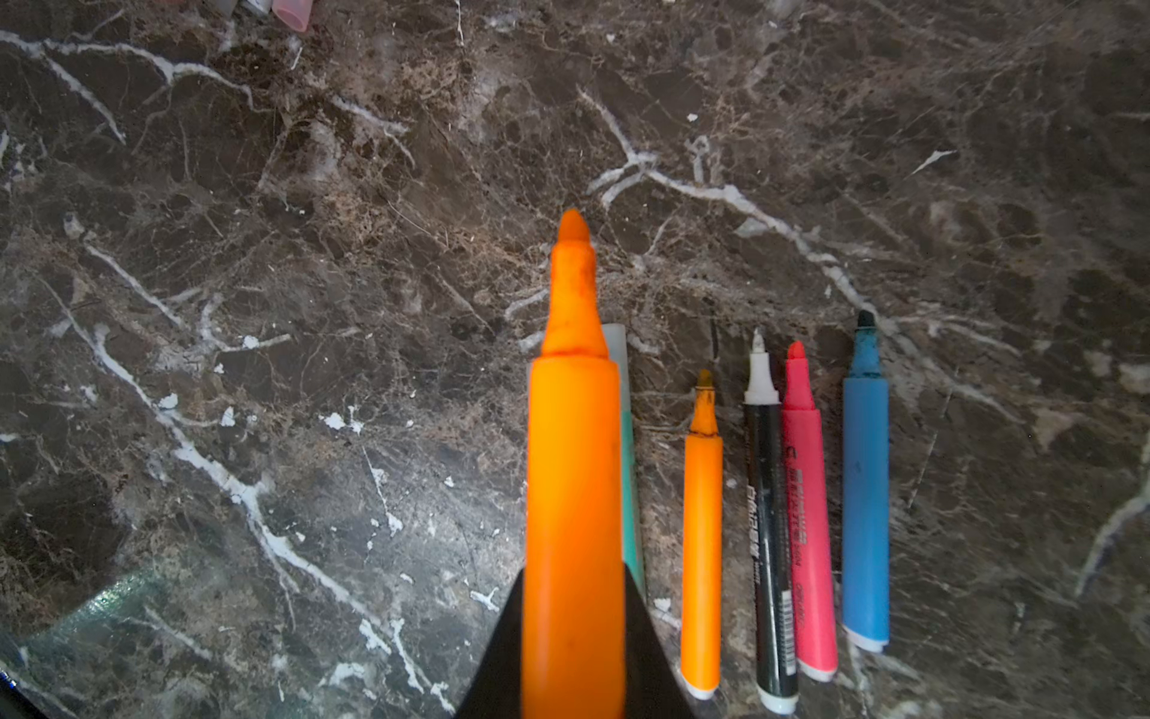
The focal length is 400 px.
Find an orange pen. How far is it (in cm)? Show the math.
Pixel: (573, 467)
Edge pixels: (527, 464), (620, 464)
Size in the image = 620 - 527 = 93 px
Actual size ~ 1.5 cm
Distance = focal length * actual size / size in the image = 400 * 1.5 / 93 = 6.5 cm
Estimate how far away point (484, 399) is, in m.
0.194
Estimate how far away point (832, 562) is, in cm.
16.9
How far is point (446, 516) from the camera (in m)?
0.194
